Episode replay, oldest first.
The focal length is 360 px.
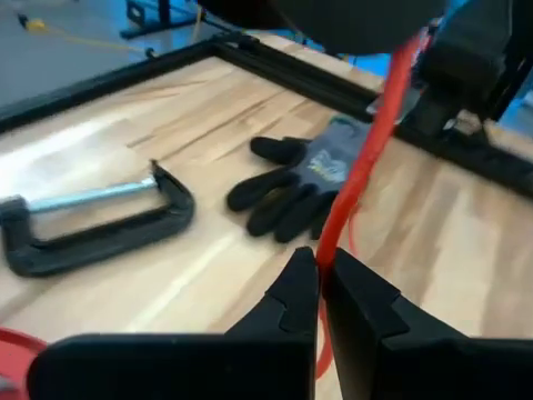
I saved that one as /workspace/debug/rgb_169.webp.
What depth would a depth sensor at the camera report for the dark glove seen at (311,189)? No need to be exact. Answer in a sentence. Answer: The estimated depth of the dark glove seen at (311,189) from the camera is 37 cm.
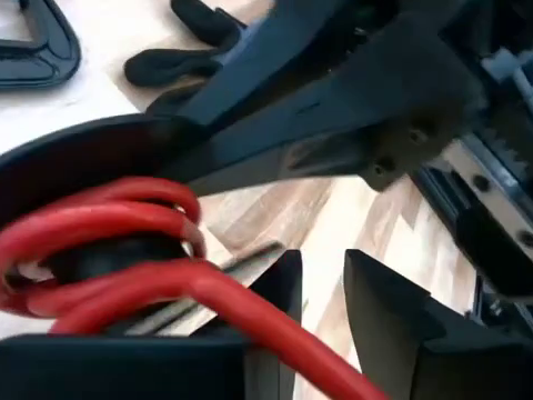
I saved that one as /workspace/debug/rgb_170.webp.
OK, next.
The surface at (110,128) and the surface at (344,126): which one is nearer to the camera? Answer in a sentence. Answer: The nearer to the camera, of the surface at (110,128) and the surface at (344,126), is the surface at (110,128).
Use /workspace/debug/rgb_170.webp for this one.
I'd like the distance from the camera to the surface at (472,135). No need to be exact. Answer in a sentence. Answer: From where the picture was taken, the surface at (472,135) is about 10 cm away.
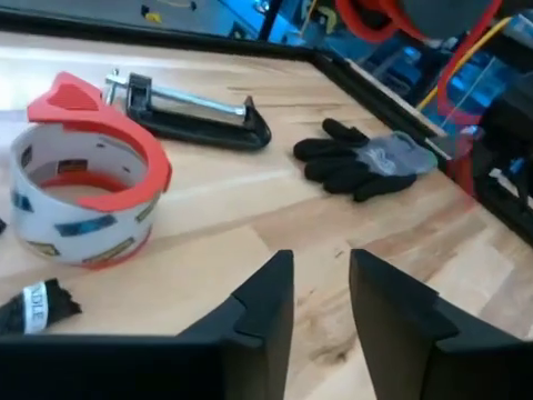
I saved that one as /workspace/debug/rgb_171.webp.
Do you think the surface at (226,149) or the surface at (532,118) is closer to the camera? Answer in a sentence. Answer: Checking the surface at (226,149) against the surface at (532,118), the one with less depth is the surface at (226,149).
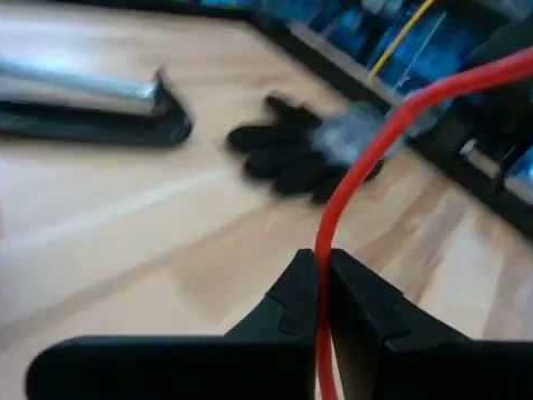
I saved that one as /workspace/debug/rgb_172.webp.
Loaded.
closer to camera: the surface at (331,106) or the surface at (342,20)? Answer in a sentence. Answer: Looking at the surface at (331,106) and the surface at (342,20), the camera sits closer to the surface at (331,106).
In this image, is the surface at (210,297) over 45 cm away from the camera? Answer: No
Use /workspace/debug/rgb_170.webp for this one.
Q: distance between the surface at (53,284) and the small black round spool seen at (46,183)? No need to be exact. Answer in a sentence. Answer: The actual distance between the surface at (53,284) and the small black round spool seen at (46,183) is close to 2 cm.
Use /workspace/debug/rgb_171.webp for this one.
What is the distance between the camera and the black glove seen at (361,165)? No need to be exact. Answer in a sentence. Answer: Seen from the camera, the black glove seen at (361,165) lies at a depth of 42 cm.
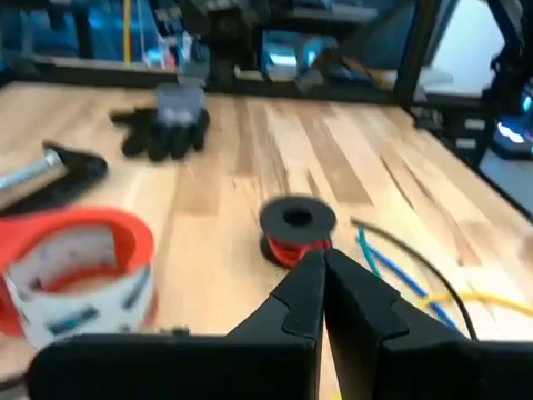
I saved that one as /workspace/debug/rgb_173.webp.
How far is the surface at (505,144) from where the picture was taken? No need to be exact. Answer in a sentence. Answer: The surface at (505,144) sits 253 cm from the camera.
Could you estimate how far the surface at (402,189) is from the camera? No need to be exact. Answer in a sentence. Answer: The camera sees the surface at (402,189) at a depth of 45 cm.
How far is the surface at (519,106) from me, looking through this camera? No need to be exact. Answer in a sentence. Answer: The image puts the surface at (519,106) at a depth of 75 cm.
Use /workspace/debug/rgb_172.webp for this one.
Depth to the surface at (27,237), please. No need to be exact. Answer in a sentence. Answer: The camera's distance to the surface at (27,237) comes out to 18 cm.
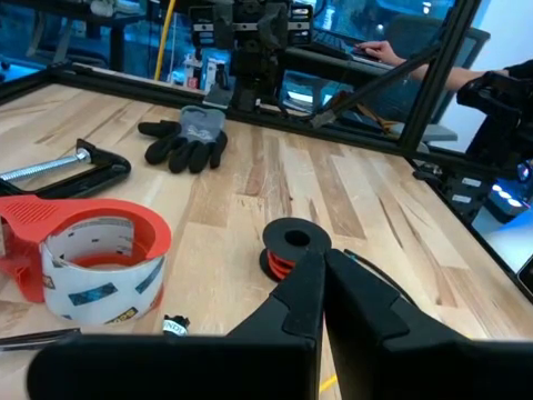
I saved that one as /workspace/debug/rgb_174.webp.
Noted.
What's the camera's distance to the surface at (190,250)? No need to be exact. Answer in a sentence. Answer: In camera coordinates, the surface at (190,250) has a depth of 36 cm.
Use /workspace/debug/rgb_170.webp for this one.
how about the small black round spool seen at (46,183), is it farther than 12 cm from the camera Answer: No
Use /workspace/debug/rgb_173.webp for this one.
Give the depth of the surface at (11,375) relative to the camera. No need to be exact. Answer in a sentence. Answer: The surface at (11,375) sits 22 cm from the camera.
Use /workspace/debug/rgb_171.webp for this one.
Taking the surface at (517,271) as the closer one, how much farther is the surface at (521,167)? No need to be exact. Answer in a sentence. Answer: Measured from the camera, the surface at (521,167) sits behind the surface at (517,271) by 8 cm.
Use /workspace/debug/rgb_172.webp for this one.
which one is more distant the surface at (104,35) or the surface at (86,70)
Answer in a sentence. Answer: Comparing the surface at (104,35) with the surface at (86,70), the object at greater depth is the surface at (104,35).
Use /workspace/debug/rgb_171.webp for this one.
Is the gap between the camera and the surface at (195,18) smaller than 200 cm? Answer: No
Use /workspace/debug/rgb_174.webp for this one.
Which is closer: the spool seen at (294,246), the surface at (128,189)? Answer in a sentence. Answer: In the comparison between the spool seen at (294,246) and the surface at (128,189), the closer to the camera is the spool seen at (294,246).
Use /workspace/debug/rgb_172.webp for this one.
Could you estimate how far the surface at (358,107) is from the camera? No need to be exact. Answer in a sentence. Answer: Looking through the camera, the surface at (358,107) is about 45 cm away.
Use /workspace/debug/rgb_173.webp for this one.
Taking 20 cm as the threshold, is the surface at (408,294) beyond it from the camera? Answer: Yes
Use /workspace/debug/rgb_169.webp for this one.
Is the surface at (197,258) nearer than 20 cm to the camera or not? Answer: No
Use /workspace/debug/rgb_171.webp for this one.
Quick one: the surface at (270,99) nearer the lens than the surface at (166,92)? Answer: No
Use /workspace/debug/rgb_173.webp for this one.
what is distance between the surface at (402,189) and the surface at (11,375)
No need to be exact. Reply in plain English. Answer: Straight-line distance, the surface at (402,189) to the surface at (11,375): 42 cm.
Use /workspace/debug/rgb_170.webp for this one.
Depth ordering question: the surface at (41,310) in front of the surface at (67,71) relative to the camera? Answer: Yes
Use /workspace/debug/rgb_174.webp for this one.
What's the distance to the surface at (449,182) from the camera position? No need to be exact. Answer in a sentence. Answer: The camera sees the surface at (449,182) at a depth of 80 cm.
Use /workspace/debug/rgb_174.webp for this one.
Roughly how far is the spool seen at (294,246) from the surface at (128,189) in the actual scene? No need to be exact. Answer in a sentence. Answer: The distance separating the spool seen at (294,246) and the surface at (128,189) is roughly 22 cm.
